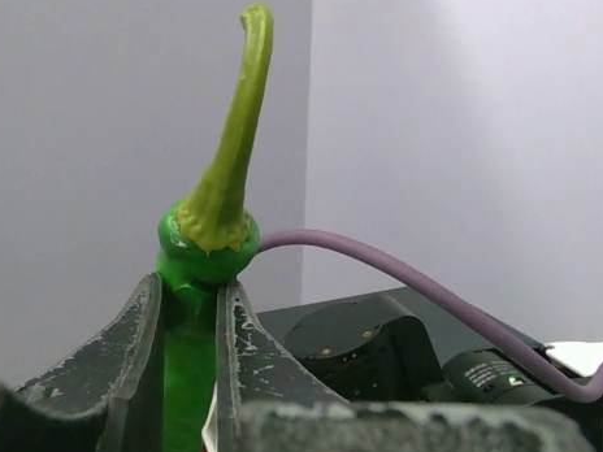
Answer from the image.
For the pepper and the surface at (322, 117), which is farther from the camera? The surface at (322, 117).
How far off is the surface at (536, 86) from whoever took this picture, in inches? 31.8 inches.
